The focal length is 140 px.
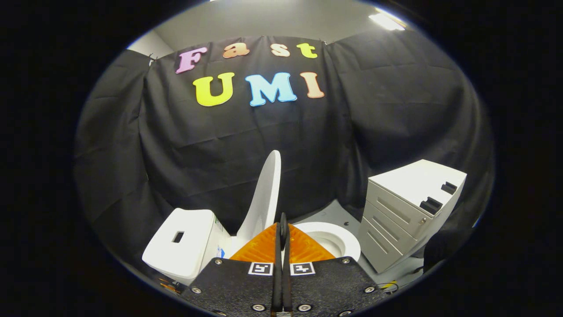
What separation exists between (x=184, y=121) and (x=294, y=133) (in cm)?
82.4

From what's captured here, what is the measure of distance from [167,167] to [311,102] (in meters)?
1.247

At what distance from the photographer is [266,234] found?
0.378 ft

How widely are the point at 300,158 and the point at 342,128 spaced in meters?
0.519

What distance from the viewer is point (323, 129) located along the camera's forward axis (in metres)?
1.163

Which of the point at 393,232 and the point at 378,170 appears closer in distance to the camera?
the point at 393,232

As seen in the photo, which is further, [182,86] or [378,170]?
[378,170]

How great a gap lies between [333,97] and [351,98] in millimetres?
169

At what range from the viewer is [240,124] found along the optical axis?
3.048 feet

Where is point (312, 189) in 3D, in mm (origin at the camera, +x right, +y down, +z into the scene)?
(234, 252, 1227)

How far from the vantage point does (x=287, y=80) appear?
0.978m

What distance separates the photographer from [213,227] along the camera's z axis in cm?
39.5

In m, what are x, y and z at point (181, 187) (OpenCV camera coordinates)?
(-0.739, 0.187, 0.816)

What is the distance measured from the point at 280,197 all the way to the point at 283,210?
14.7 cm

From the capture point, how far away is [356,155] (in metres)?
1.202

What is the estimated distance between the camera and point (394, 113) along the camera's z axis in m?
0.793

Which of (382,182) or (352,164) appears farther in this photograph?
(352,164)

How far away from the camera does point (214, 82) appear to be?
811 mm

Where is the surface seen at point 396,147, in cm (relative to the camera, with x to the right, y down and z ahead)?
(84.6, -15.0, 86.1)

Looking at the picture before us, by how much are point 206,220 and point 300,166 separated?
33.41 inches

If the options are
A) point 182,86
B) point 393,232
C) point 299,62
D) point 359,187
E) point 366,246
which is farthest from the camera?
point 359,187

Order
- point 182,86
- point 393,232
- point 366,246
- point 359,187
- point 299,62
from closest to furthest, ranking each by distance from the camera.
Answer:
point 393,232 → point 366,246 → point 182,86 → point 299,62 → point 359,187

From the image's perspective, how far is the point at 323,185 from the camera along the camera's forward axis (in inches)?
50.27
